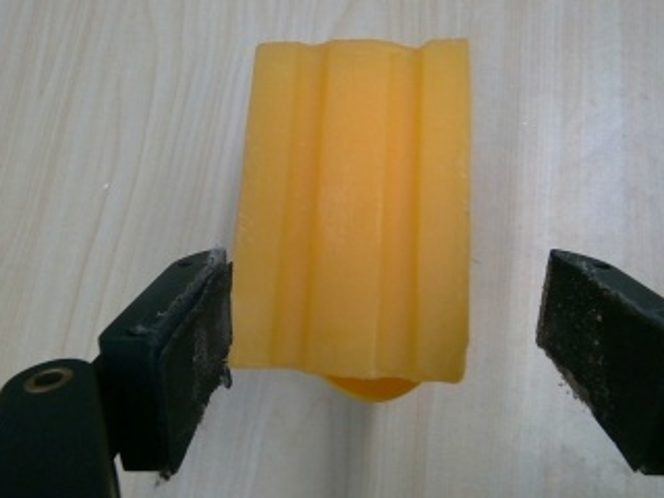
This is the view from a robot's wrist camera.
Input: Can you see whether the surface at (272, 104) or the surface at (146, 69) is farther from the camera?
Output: The surface at (146, 69)
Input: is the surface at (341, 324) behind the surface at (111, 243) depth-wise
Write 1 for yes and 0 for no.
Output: 0
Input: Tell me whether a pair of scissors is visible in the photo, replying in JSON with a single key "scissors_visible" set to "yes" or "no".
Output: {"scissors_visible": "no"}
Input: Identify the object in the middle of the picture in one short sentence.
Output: It is an orange-yellow object with ridges running along its length.
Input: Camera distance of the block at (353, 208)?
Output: 134 mm
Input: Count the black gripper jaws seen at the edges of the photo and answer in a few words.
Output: Two gripper jaws.
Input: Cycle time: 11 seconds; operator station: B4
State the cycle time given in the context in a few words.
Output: 11 seconds
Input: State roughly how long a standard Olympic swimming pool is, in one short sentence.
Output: A standard Olympic swimming pool is 50 metres long.
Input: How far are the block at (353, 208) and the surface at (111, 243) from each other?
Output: 163 mm
